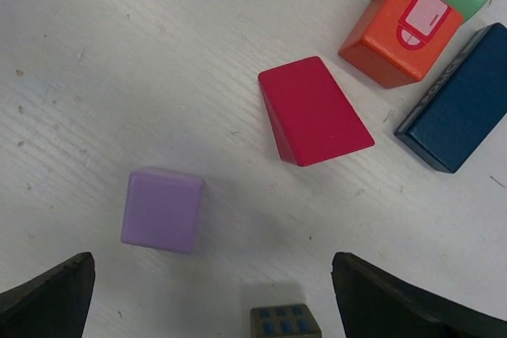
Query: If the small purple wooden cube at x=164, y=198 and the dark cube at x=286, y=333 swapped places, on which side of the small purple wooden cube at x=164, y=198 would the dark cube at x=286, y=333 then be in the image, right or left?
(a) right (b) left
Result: b
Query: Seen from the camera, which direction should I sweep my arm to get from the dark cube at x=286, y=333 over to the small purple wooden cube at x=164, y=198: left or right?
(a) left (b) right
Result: a
